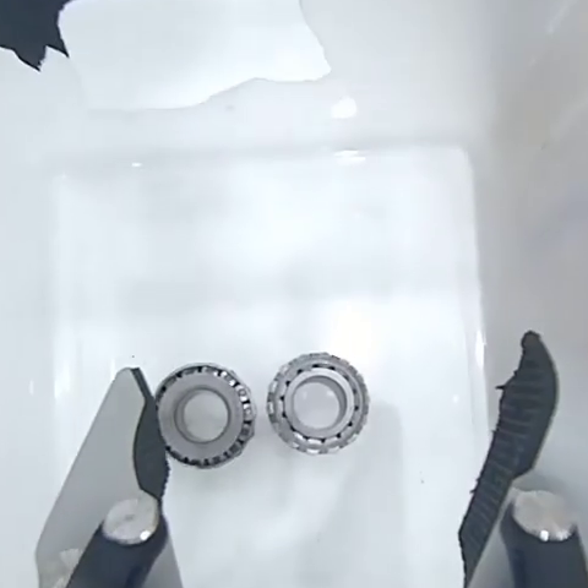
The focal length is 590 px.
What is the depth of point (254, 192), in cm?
23.0
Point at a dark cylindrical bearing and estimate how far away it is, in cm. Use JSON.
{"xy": [203, 403], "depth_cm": 22.3}
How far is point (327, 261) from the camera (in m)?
0.23
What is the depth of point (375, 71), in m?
0.18
